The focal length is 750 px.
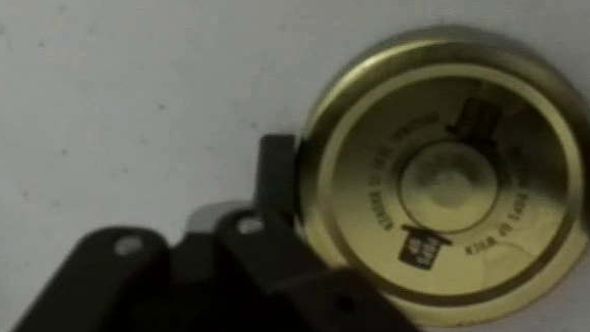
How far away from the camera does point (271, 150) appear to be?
151 millimetres

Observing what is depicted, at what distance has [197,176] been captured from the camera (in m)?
0.17

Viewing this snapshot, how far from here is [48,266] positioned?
18.2cm

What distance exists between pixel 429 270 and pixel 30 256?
0.09 metres

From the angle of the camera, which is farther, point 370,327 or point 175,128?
point 175,128

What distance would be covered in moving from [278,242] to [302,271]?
1.0 cm

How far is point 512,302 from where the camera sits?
0.16 m

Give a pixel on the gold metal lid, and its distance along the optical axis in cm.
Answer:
[451,268], 16.0 cm

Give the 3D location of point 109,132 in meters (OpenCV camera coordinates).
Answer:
(-0.041, -0.008, 0.168)

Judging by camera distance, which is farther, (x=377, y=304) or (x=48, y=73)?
(x=48, y=73)

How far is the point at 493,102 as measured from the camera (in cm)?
14.9

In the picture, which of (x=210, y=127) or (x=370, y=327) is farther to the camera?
(x=210, y=127)

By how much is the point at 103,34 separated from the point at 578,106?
0.10 meters

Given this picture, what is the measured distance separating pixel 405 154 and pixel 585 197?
1.50 inches

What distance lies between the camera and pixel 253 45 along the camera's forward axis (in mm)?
158

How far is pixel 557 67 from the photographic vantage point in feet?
0.51

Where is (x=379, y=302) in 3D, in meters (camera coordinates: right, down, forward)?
(0.011, 0.017, 0.096)

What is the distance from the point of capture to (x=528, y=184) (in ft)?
0.50
